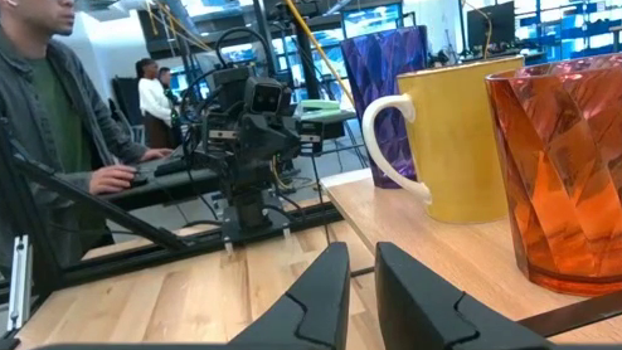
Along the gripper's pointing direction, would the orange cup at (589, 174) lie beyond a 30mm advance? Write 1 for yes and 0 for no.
1
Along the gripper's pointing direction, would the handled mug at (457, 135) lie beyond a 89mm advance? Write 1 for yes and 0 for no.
1
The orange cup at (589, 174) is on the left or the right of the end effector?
right
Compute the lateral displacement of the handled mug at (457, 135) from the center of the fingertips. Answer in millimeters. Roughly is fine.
78mm to the right
